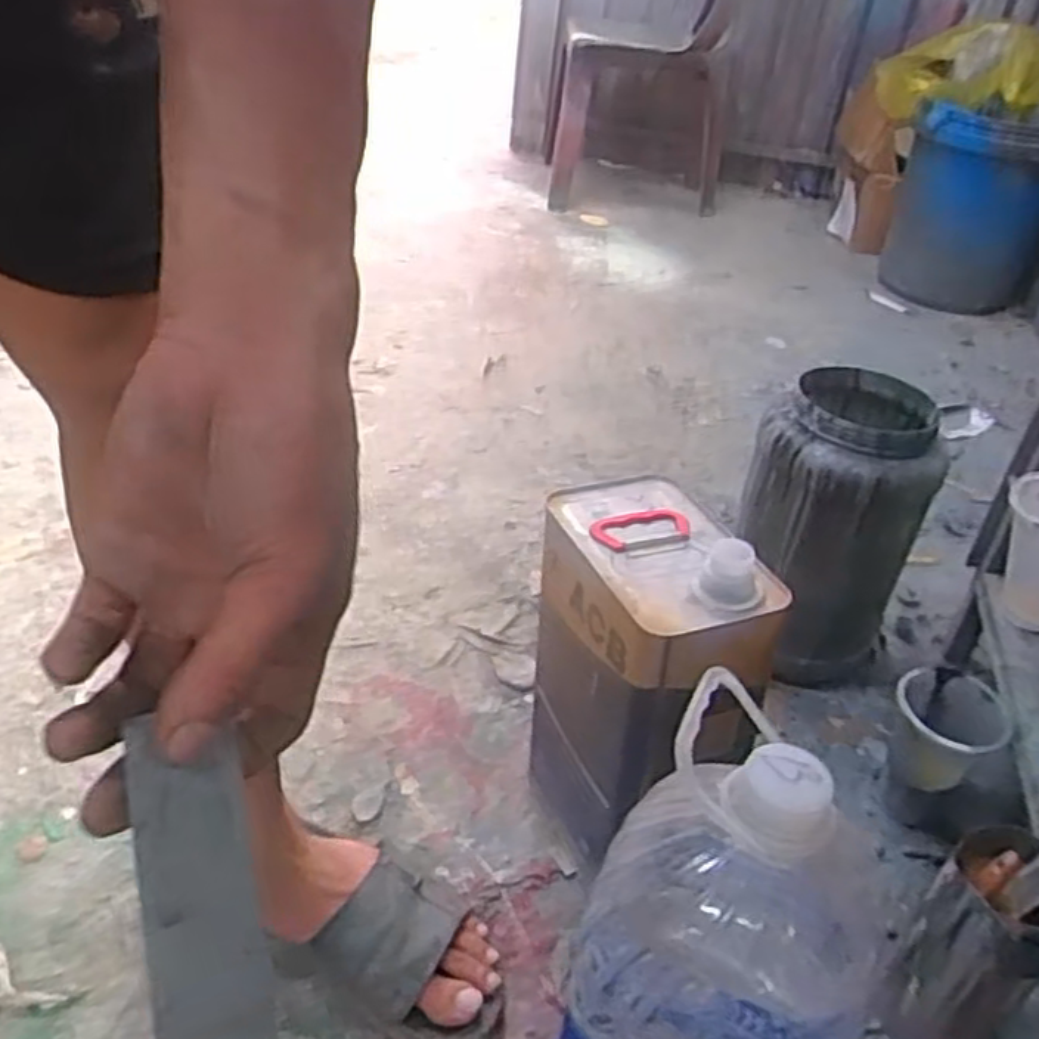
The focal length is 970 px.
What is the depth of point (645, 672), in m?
0.70
